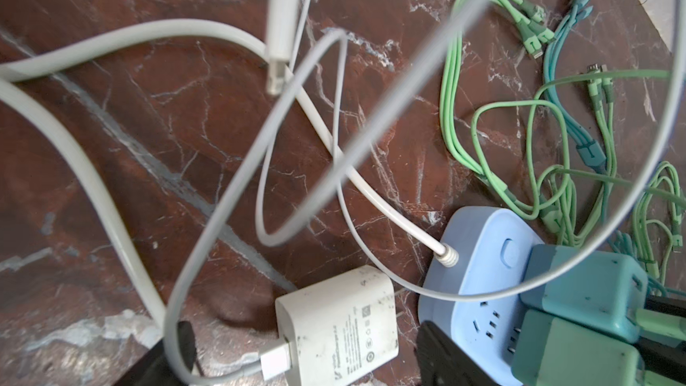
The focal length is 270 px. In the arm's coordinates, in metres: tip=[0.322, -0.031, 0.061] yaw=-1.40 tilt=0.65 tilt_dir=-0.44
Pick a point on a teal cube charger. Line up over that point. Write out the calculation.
Teal cube charger: pixel (596, 296)
Where the gripper would land: (264, 291)
Gap right in the picture ≈ 0.167 m
Gap up in the picture ≈ -0.004 m
Picture right, in the arm's axes = (cos(yaw), sin(yaw)) = (cos(-1.40), sin(-1.40)) = (0.170, -0.985)
Picture up, in the arm's axes = (-sin(yaw), cos(yaw)) = (0.985, 0.170)
Move = gap right · picture right + gap up · picture up = 0.167 · (0.170, -0.985) + (-0.004) · (0.985, 0.170) = (0.024, -0.165) m
New position = tip + move = (0.322, -0.031) + (0.024, -0.165) = (0.346, -0.196) m
Distance to move = √(0.024² + (-0.165)²) = 0.167 m
Lined up before the move (within 0.02 m)? 0.167 ≥ 0.02, so no
